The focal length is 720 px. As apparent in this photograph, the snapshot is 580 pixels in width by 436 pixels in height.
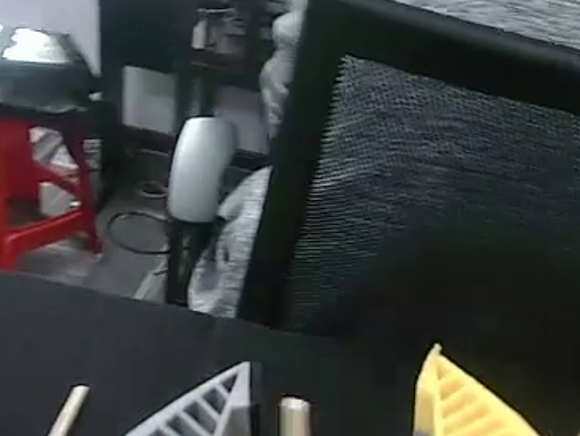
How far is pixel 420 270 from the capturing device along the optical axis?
1.950ft

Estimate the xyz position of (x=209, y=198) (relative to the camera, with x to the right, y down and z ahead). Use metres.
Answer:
(-0.091, -0.021, 0.820)

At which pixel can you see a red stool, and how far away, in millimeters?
[3, 191], 1512 millimeters

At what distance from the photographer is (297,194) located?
548 millimetres

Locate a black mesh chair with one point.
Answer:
(495,195)

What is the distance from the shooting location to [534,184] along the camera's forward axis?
52.7 cm

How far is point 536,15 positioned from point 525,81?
23.2 cm

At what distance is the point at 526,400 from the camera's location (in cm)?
47.9

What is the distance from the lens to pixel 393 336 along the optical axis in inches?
25.14

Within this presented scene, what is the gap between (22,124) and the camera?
150.5 cm

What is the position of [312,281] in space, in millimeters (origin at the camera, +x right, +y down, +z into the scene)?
(19, 53, 603)

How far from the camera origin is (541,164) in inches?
20.07

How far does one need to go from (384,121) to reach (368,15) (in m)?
0.091

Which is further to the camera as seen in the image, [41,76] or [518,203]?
[41,76]

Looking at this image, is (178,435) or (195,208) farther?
(195,208)

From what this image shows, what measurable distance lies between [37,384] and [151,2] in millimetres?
1539

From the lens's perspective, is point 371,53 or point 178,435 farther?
point 371,53

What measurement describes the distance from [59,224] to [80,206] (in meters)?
0.084

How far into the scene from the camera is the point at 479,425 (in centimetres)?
10.7
